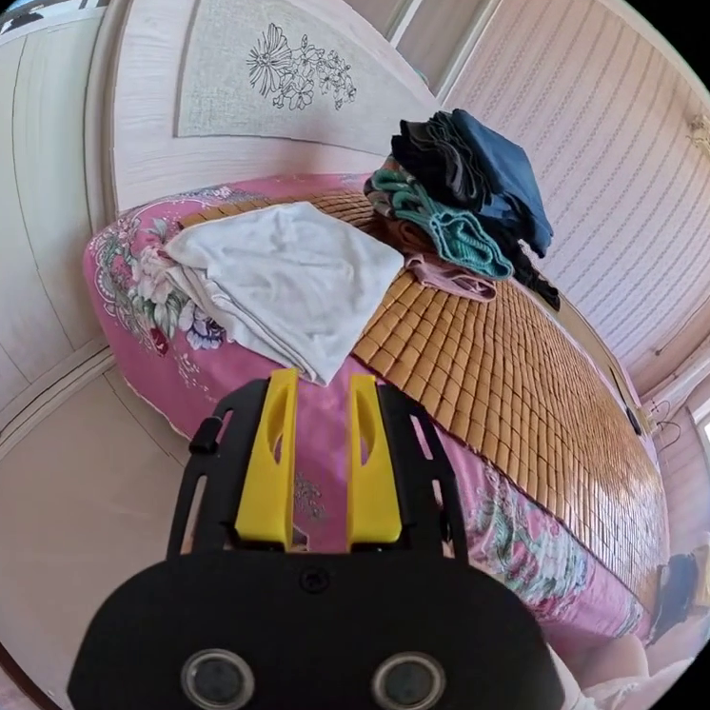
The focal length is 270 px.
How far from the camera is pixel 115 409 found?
58.5 centimetres

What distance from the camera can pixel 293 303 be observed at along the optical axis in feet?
1.07

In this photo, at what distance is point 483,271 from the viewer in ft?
1.78

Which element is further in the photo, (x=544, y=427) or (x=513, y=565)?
(x=544, y=427)

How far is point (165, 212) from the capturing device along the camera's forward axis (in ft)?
1.21

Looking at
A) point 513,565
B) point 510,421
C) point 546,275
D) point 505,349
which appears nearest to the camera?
point 513,565

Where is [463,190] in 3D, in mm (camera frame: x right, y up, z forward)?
(194, 286, 406)

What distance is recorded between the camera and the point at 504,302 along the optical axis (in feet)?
2.46

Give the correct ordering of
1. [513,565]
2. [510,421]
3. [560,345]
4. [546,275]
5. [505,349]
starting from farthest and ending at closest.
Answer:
[546,275], [560,345], [505,349], [510,421], [513,565]

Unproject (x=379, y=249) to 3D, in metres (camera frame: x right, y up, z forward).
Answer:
(0.048, 0.199, 0.493)

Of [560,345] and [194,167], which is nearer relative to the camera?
[194,167]

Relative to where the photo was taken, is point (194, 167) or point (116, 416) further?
point (116, 416)

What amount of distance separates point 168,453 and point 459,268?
2.877 ft

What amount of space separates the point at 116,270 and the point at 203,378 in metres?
0.25

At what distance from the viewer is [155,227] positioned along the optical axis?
0.34m

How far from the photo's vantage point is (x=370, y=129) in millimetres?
824

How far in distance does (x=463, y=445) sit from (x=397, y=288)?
0.30 metres

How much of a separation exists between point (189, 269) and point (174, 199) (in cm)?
26.7

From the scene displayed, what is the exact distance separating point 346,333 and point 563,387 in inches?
25.08

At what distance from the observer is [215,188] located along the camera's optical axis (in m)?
0.48

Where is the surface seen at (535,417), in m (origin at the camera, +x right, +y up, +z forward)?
(0.335, -0.108, 0.430)

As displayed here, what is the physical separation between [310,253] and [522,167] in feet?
1.85

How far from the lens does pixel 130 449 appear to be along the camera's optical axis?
546mm
